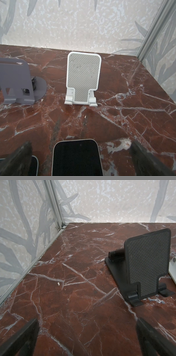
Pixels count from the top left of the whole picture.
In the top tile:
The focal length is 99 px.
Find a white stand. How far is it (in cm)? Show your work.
Location: (83, 76)
Edges: (80, 104), (84, 52)
Size in pixels = √((84 - 80)² + (104 - 52)²) = 52 px
Real size ≈ 10.0 cm
Distance = focal length × real size / size in pixels = 99 × 10.0 / 52 = 19.0 cm
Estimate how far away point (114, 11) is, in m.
0.355
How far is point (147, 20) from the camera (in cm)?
37.8
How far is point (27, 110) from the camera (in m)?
0.202
